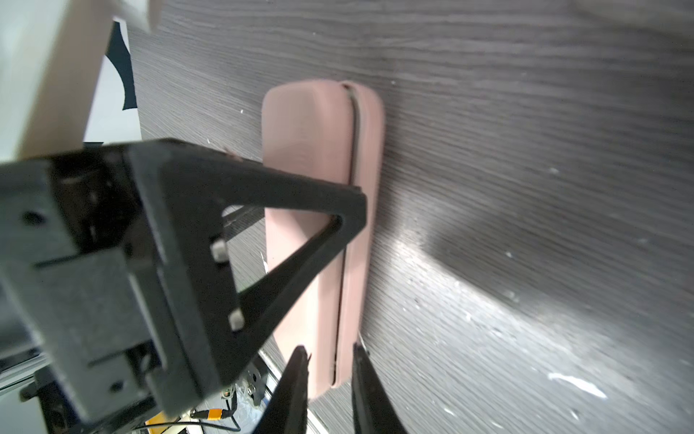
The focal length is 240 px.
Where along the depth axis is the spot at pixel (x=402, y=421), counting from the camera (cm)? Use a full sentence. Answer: From the viewpoint of this photo, the spot at pixel (x=402, y=421) is 16.1 cm away.
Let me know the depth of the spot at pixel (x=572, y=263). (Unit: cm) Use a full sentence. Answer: The spot at pixel (x=572, y=263) appears at a camera distance of 8.8 cm.
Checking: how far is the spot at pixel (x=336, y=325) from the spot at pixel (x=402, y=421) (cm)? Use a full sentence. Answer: The actual distance between the spot at pixel (x=336, y=325) and the spot at pixel (x=402, y=421) is close to 8.6 cm.
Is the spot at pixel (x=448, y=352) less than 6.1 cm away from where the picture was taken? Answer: No.
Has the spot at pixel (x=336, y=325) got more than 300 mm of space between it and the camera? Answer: No.
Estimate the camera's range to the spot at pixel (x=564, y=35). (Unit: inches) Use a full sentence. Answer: The range from the camera to the spot at pixel (x=564, y=35) is 3.0 in.
